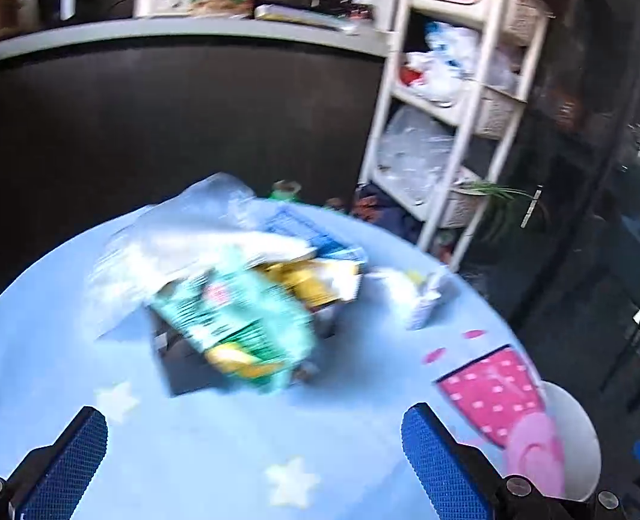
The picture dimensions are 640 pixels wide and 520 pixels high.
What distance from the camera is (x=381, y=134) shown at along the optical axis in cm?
110.1

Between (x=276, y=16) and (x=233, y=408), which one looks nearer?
(x=233, y=408)

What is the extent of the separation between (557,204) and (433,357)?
77.5 cm

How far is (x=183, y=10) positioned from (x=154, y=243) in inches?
43.56

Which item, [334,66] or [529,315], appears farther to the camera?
[334,66]

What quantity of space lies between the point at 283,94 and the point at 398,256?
859 millimetres

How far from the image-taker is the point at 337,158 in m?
1.347

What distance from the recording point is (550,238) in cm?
86.3

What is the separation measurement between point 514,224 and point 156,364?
1.009 metres

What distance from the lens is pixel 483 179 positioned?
99.4 cm

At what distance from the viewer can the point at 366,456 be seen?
9.11 inches

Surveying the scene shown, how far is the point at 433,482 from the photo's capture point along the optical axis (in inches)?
3.31

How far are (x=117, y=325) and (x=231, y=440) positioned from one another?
141 mm

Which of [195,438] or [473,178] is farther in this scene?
[473,178]

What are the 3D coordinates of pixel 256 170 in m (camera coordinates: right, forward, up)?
(-0.206, 1.216, 0.307)

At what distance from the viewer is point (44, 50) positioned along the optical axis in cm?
66.1

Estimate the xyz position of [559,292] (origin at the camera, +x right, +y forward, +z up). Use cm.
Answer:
(68.8, 89.0, -6.5)

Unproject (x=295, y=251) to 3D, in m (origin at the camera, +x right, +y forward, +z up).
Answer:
(-0.020, 0.304, 0.007)

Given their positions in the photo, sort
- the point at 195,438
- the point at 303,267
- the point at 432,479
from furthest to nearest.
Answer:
1. the point at 303,267
2. the point at 195,438
3. the point at 432,479

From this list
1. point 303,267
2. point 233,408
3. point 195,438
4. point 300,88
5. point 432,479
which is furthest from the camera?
point 300,88

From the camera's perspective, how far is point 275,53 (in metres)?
0.997

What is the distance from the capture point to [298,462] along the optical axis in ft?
0.713

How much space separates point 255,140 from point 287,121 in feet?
0.409
